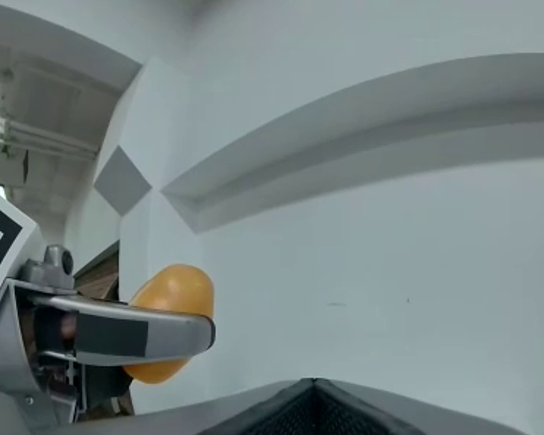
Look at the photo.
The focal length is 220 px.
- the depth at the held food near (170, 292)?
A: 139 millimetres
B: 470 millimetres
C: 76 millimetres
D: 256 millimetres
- A
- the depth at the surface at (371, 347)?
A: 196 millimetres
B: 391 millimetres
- B
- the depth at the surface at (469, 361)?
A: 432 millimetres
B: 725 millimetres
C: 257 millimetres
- C
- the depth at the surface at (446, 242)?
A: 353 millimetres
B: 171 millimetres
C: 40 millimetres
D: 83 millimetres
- A
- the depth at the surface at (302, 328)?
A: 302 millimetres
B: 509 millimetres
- B
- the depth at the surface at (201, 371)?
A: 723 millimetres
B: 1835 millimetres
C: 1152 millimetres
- A
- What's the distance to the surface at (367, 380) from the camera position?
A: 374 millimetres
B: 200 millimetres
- A
